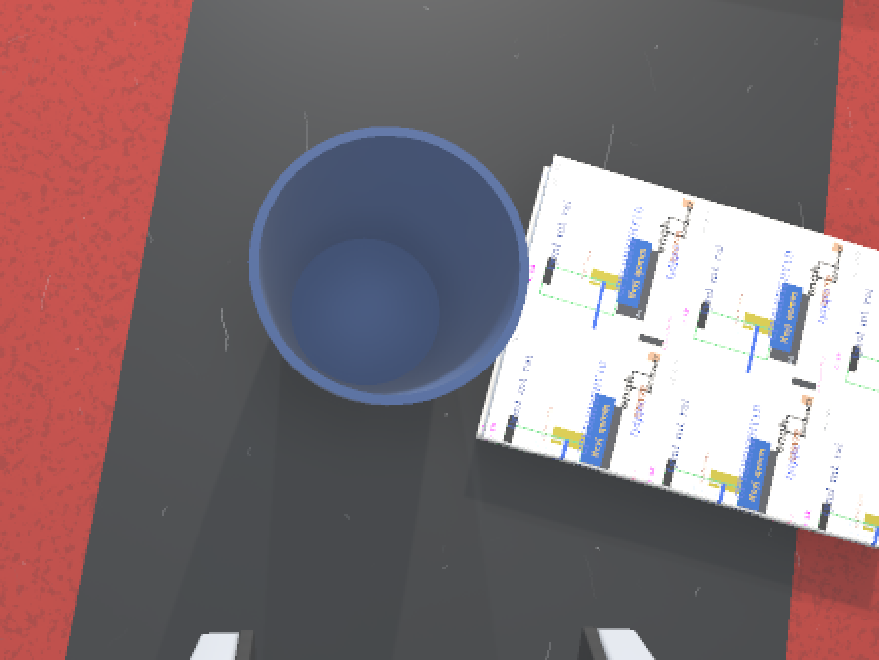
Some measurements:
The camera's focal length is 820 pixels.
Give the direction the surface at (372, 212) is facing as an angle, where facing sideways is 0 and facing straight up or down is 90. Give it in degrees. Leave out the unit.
7

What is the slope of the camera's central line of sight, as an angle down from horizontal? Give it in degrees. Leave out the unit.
78

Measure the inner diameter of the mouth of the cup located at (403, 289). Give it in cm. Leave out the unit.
8.8

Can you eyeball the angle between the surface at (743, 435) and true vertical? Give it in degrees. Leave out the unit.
90

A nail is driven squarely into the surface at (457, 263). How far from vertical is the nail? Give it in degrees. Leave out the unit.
83

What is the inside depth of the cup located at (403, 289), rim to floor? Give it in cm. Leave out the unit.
10.3

